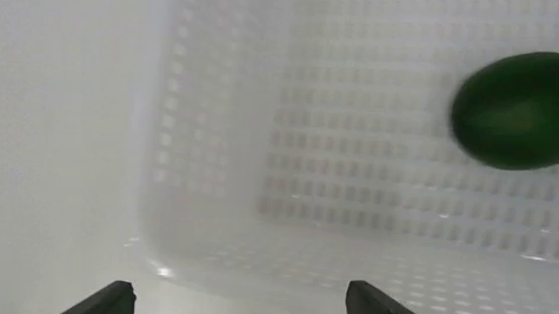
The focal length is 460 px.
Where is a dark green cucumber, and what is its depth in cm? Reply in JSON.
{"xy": [534, 111], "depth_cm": 24.0}
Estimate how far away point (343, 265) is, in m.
0.275
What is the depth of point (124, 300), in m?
0.137
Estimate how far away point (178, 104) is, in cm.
26.5
